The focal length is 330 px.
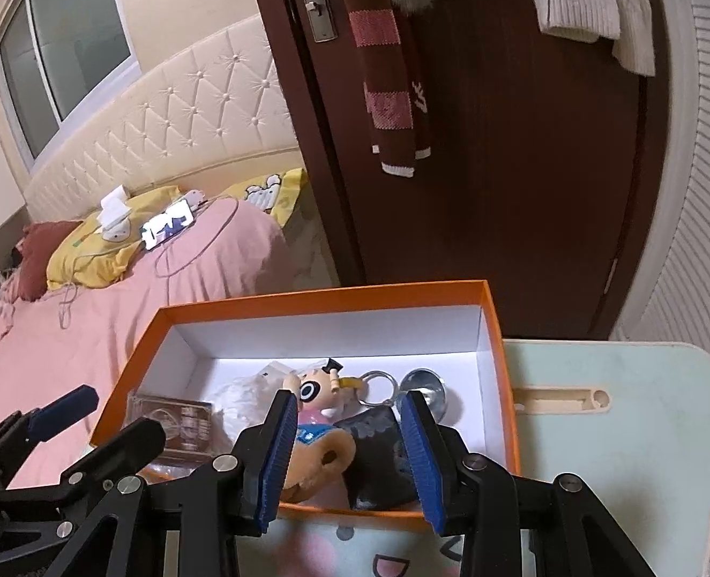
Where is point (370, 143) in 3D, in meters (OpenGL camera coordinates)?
(0.032, 0.302, -0.642)

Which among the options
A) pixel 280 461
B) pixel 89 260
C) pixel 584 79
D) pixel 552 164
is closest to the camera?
pixel 280 461

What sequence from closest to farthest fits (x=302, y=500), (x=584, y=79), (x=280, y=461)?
1. (x=280, y=461)
2. (x=302, y=500)
3. (x=584, y=79)

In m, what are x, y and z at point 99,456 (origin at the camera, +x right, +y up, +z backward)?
(-0.098, -0.062, -0.086)

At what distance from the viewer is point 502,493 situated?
2.37 inches

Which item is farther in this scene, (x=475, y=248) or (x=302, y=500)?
(x=475, y=248)

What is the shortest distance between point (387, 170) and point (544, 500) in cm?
57.8

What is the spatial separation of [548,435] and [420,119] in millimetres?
531

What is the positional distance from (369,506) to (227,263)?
1.646 ft

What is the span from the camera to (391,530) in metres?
0.145

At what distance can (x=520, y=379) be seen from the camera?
20.1 centimetres

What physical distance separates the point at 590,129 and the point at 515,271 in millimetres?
390

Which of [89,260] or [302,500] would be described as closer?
[302,500]

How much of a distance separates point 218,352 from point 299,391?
0.107m

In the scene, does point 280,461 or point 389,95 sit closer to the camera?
point 280,461

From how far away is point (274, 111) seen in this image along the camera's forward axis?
2.085 ft

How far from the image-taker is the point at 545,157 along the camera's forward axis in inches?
21.17

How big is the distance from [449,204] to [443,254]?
0.138 meters

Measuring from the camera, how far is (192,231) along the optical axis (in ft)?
2.227

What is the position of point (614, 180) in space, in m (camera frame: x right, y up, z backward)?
(0.533, 0.235, -0.501)

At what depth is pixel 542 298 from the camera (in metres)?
0.762

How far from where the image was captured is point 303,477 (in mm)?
120

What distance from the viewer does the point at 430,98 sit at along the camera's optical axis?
537 millimetres
